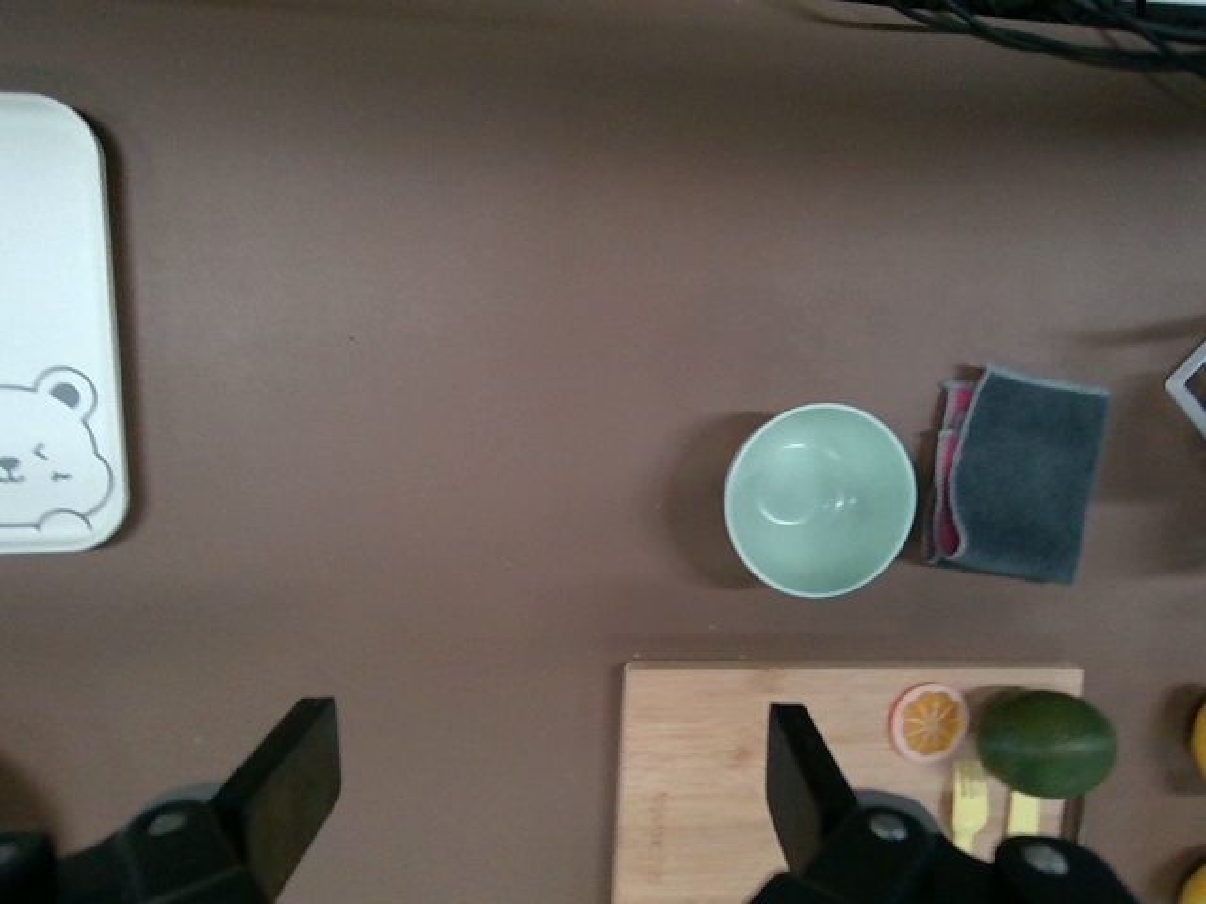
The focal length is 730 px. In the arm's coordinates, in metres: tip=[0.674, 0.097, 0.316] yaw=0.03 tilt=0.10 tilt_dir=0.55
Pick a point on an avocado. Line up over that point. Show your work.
Avocado: pixel (1044, 742)
Where the gripper would land: (545, 514)
Error right in the picture: about 0.311 m
Error up in the picture: about -0.146 m
Picture right, in the arm's axes = (cos(yaw), sin(yaw)) = (cos(0.03), sin(0.03)) = (1.000, 0.030)
Picture up, in the arm's axes = (-sin(yaw), cos(yaw)) = (-0.030, 1.000)
Move = error right * picture right + error up * picture up = 0.311 * (1.000, 0.030) + (-0.146) * (-0.030, 1.000) = (0.315, -0.137) m
Target = tip + move = (0.674, 0.097) + (0.315, -0.137) = (0.989, -0.040) m
Length of the move = sqrt(0.315^2 + (-0.137)^2) = 0.344 m
Already lined up (within 0.02 m)? 0.344 >= 0.02, so no
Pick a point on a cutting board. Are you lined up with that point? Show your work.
Cutting board: pixel (698, 842)
Where the gripper would land: (545, 514)
Error right in the picture: about 0.100 m
Error up in the picture: about -0.231 m
Picture right, in the arm's axes = (cos(yaw), sin(yaw)) = (cos(0.03), sin(0.03)) = (1.000, 0.030)
Picture up, in the arm's axes = (-sin(yaw), cos(yaw)) = (-0.030, 1.000)
Move = error right * picture right + error up * picture up = 0.100 * (1.000, 0.030) + (-0.231) * (-0.030, 1.000) = (0.107, -0.228) m
Target = tip + move = (0.674, 0.097) + (0.107, -0.228) = (0.781, -0.131) m
Length of the move = sqrt(0.107^2 + (-0.228)^2) = 0.252 m
Lined up (within 0.02 m)? 0.252 >= 0.02, so no
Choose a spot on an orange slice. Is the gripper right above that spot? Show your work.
Orange slice: pixel (928, 724)
Where the gripper would land: (545, 514)
Error right in the picture: about 0.262 m
Error up in the picture: about -0.153 m
Picture right, in the arm's axes = (cos(yaw), sin(yaw)) = (cos(0.03), sin(0.03)) = (1.000, 0.030)
Picture up, in the arm's axes = (-sin(yaw), cos(yaw)) = (-0.030, 1.000)
Move = error right * picture right + error up * picture up = 0.262 * (1.000, 0.030) + (-0.153) * (-0.030, 1.000) = (0.267, -0.145) m
Target = tip + move = (0.674, 0.097) + (0.267, -0.145) = (0.941, -0.048) m
Length of the move = sqrt(0.267^2 + (-0.145)^2) = 0.304 m
Lined up (within 0.02 m)? 0.304 >= 0.02, so no
